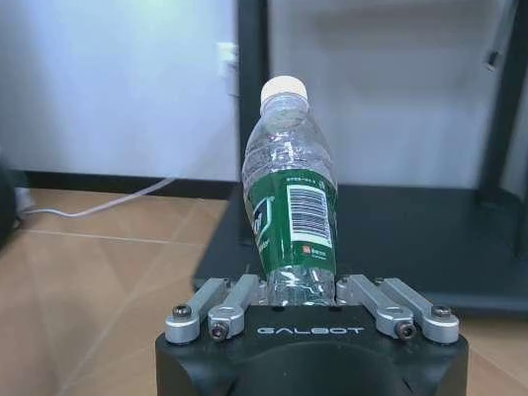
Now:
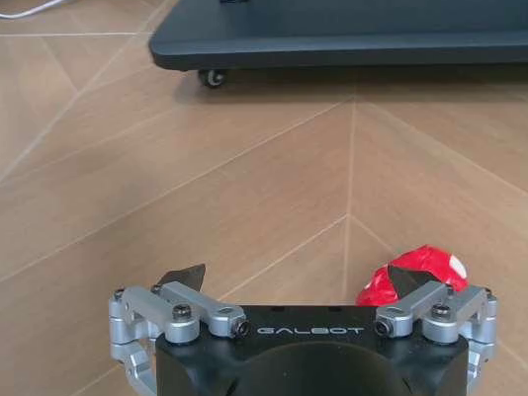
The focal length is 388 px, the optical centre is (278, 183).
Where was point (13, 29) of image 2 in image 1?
[71, 227]
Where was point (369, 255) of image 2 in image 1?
out of view
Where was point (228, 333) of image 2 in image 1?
moved
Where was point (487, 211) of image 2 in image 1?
out of view
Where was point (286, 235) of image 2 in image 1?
out of view
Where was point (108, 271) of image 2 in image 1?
out of view
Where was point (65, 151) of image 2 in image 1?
[121, 354]
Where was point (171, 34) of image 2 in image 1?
[208, 272]
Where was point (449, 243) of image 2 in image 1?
out of view
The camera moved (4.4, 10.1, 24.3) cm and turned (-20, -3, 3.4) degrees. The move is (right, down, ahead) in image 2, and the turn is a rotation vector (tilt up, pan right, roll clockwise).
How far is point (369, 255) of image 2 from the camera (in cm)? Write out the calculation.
Match in image 1: out of view, so can't triangulate
Depth ~ 32.8 cm
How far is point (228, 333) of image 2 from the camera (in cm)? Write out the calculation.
Match in image 1: it moved, so can't triangulate
Depth ~ 12.2 cm
